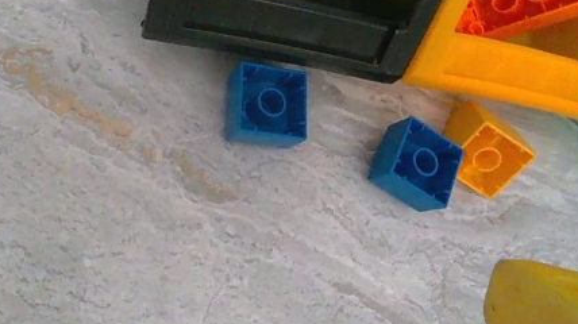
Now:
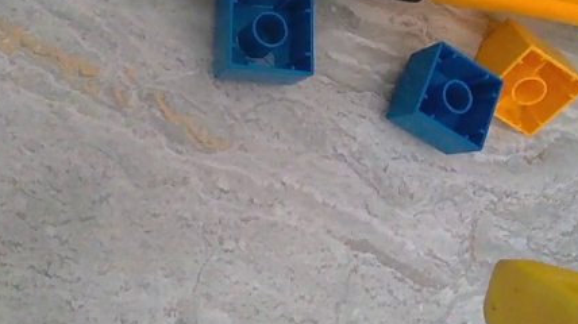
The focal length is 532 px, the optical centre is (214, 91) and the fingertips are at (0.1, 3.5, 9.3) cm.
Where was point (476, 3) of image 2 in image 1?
[439, 85]
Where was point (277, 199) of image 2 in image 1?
[275, 244]
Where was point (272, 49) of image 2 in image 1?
[273, 118]
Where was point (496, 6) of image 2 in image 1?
[456, 88]
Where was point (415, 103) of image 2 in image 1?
[390, 167]
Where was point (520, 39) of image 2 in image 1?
[478, 116]
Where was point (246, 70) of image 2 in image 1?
[252, 135]
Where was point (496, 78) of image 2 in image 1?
[457, 148]
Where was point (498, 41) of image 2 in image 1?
[461, 117]
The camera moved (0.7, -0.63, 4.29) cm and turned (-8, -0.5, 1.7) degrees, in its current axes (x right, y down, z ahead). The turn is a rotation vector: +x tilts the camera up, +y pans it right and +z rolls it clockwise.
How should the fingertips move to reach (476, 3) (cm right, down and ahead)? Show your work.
In image 1: (439, 85)
Lens distortion: small
With the camera's turn undone = (439, 85) rotated by (8, 0.5, -1.7) degrees = (446, 3)
Shift in x = 446 - 476 = -30 px
Pixels from centre = 446 - 214 = 232 px
Depth = (focal length * move right - pixels from centre * move ahead) / shift = (532 * 0.7 - 232 * 4.29) / (-30) = (372.4 - 995.28) / (-30) = -622.88 / (-30) = 20.8 cm
Right of the camera = (x - centre x) * depth / focal length = (476 - 214) * 20.8 / 532 = 10.2 cm
Down from the camera = (y - centre y) * depth / focal length = (3 - 91) * 20.8 / 532 = -3.4 cm
From the fingertips = (right, down, depth) - fingertips = (10.2, -3.4, 20.8) - (0.1, 3.5, 9.3) = (10.1, -6.9, 11.5) cm
Between the fingers? no
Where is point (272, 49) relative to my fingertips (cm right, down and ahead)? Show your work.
In image 1: (273, 118)
Lens distortion: small
With the camera's turn undone = (273, 118) rotated by (8, 0.5, -1.7) degrees = (278, 42)
Shift in y = 42 - 49 = -7 px, too small to triangulate
Depth by eye ≈ 18.7 cm
Right of the camera = (x - centre x) * depth / focal length = (272 - 214) * 18.7 / 532 = 2.0 cm
Down from the camera = (y - centre y) * depth / focal length = (49 - 91) * 18.7 / 532 = -1.5 cm
From the fingertips = (right, down, depth) - fingertips = (2.0, -1.5, 18.7) - (0.1, 3.5, 9.3) = (1.9, -5.0, 9.4) cm
Between the fingers? no
